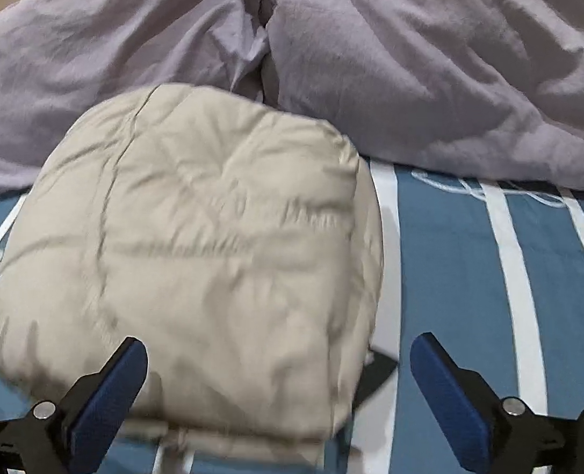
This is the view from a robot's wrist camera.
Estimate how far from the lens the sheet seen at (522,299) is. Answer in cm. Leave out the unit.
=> 24.1
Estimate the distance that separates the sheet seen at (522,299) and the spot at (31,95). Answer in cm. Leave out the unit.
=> 62.1
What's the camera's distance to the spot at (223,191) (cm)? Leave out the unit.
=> 18.1
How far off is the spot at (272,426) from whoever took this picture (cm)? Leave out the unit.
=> 13.3
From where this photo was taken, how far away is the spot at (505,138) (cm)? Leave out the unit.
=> 28.9
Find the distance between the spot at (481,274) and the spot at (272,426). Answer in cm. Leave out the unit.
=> 22.9
